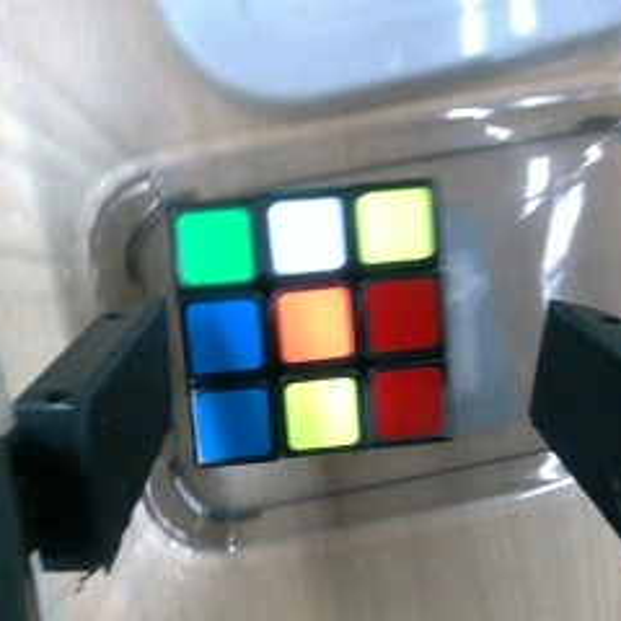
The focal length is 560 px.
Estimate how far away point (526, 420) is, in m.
0.184
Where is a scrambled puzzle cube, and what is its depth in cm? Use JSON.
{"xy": [309, 319], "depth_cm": 11.8}
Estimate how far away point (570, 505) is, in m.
0.187
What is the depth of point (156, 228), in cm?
17.4
